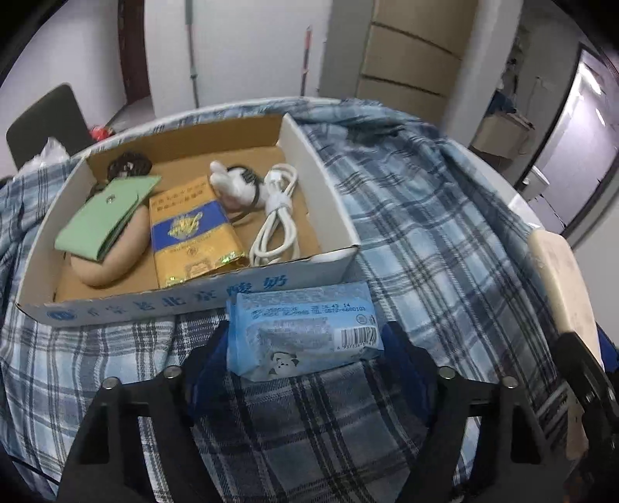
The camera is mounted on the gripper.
Pixel [438, 313] has a depth from the camera of 14.5 centimetres.
Seen from the camera, pixel [199, 442] lies at a depth of 8.7 centimetres.
From the lens, pixel [106, 220] is about 12.6 centimetres away.
Along the camera's viewing axis, pixel [337, 238] is 13.8 centimetres out.
Of the two, pixel [405, 353] and pixel [384, 397], the one nearest the camera is pixel [405, 353].
Pixel [313, 108] lies at roughly 26.0 centimetres from the camera.
Measured point to point, pixel [313, 108] and pixel [199, 442] are 34.4 centimetres apart.
The estimated distance from pixel [106, 220] to pixel [438, 313] is 24.8 centimetres.
